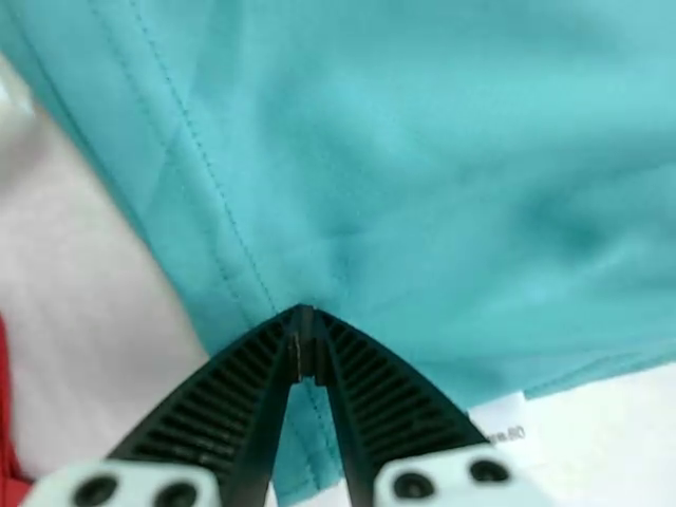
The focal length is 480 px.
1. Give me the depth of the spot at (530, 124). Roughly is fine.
Roughly 4 inches from the viewpoint.
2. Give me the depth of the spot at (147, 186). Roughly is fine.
Roughly 4 inches from the viewpoint.
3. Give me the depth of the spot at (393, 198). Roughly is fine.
Roughly 4 inches from the viewpoint.
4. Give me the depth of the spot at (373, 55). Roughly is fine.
Roughly 4 inches from the viewpoint.
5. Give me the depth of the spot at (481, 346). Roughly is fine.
Roughly 5 inches from the viewpoint.
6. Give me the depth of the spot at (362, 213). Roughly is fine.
Roughly 4 inches from the viewpoint.
